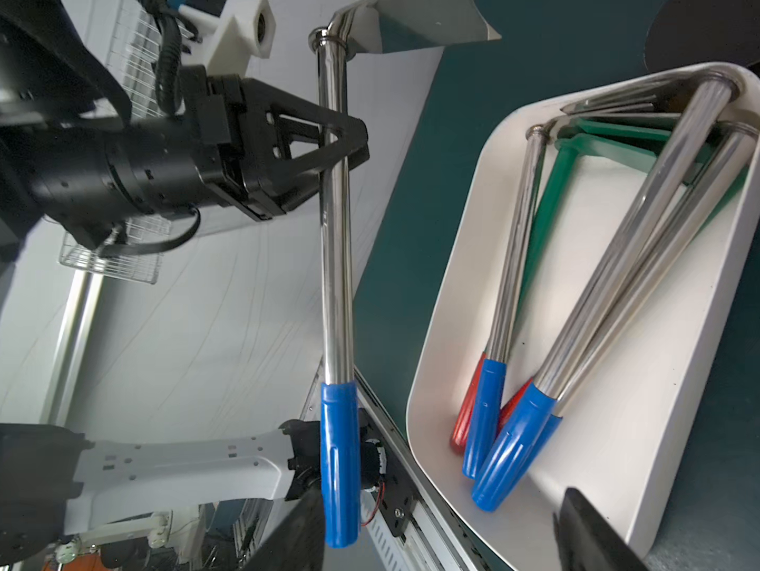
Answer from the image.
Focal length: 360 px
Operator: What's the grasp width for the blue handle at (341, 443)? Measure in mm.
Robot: About 26 mm.
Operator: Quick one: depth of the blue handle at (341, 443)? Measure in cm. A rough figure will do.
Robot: About 24 cm.
